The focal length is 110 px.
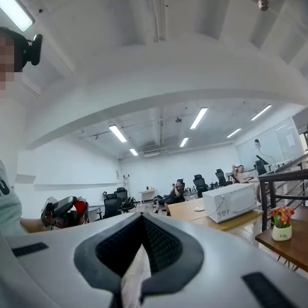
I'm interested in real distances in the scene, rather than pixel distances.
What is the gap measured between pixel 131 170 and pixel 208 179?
4.709m

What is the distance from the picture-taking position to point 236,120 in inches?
217.83

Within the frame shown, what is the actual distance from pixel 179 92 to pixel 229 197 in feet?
4.011

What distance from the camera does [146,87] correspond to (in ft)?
3.978

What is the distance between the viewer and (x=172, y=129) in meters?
5.445

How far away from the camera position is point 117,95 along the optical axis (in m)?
1.210

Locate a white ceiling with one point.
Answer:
(157, 53)

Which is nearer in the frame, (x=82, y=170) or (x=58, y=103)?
(x=58, y=103)

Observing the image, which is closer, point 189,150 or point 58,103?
point 58,103

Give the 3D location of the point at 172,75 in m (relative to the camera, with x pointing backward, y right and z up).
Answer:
(-1.247, 0.258, 1.035)

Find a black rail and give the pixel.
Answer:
[263, 202]

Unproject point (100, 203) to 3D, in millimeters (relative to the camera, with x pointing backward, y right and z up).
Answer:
(-3860, -2244, -2081)

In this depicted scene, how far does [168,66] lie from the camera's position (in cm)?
128.8

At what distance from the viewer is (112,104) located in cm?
118.1

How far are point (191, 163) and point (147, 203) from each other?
11.476 feet

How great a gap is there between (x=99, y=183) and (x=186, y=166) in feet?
15.646

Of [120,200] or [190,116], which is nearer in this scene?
[120,200]

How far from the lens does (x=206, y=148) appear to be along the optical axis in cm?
637.3

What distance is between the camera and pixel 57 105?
50.09 inches
